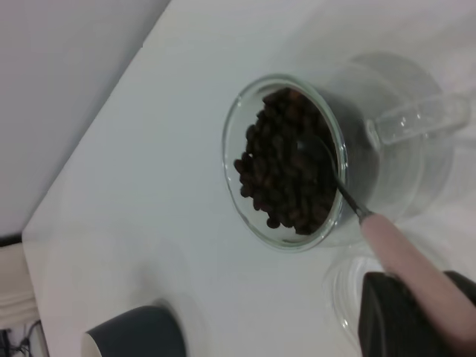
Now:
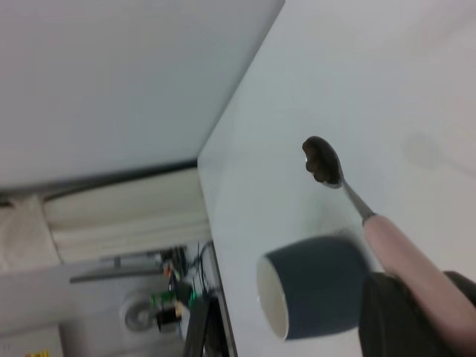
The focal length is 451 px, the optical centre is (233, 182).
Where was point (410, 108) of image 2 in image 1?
[200, 202]
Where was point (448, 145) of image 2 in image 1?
[225, 231]
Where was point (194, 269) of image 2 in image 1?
[20, 353]
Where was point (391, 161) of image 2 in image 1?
[191, 242]
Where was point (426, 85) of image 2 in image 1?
[209, 187]
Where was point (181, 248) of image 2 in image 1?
[4, 331]
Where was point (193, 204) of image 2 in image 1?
[17, 283]
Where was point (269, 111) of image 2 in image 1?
[95, 194]
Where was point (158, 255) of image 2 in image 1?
out of view
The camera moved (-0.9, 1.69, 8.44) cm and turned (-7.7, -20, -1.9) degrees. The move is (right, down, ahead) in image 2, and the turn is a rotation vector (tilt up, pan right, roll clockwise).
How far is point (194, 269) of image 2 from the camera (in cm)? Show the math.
In image 1: (20, 353)
Lens distortion: small
Corrected for the turn = (20, 353) rotated by (7.7, 20, 1.9) degrees = (192, 270)
Disparity in x = 192 - 194 = -2 px, too small to triangulate
Depth by eye ≈ 176.8 cm
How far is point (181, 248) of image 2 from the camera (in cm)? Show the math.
In image 1: (4, 331)
Lens distortion: small
Corrected for the turn = (4, 331) rotated by (7.7, 20, 1.9) degrees = (179, 250)
Disparity in x = 179 - 181 = -2 px, too small to triangulate
Depth by eye ≈ 196.4 cm
